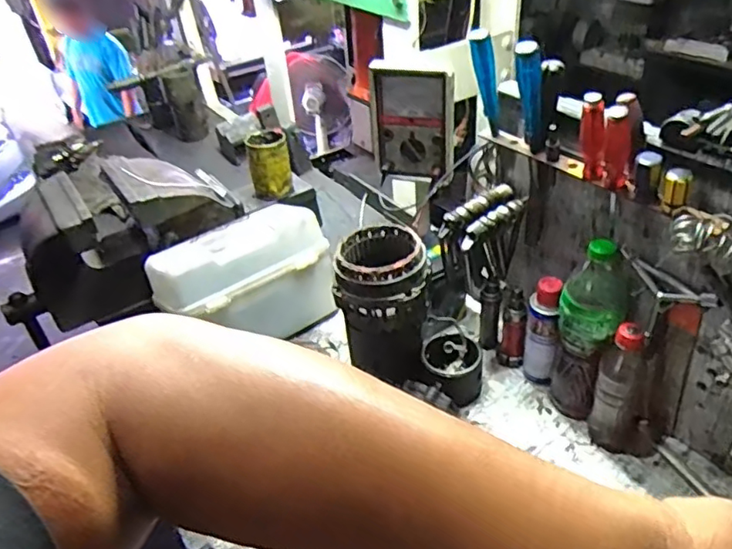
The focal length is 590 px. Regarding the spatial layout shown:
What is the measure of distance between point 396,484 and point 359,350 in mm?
605

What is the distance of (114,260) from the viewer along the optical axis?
3.384 ft

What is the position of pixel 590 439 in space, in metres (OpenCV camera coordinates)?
(0.303, 0.222, 0.791)

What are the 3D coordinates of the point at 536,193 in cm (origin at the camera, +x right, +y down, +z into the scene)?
(22.7, -10.7, 77.7)

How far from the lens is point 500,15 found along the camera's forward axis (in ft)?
4.391

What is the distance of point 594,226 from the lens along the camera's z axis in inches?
28.25

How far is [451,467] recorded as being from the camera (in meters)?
0.244

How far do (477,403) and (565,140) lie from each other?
0.395 m

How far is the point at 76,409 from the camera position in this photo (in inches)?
9.42

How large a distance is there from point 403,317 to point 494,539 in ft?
1.814

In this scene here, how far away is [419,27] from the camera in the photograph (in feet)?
3.897

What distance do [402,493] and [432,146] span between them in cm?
70.4

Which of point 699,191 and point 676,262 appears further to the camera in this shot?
point 676,262

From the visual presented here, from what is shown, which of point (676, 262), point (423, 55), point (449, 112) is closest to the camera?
point (676, 262)

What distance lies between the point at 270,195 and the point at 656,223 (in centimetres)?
71.9

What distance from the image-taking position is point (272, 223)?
0.976 meters

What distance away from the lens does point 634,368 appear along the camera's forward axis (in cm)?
70.1

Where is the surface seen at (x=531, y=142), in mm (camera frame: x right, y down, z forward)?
(201, -161, 709)

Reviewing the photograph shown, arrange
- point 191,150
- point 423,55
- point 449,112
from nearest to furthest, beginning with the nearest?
1. point 449,112
2. point 423,55
3. point 191,150

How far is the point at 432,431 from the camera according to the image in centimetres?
25.2

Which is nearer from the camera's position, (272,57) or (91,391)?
(91,391)

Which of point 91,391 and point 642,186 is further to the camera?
point 642,186

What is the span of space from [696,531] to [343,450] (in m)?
0.150
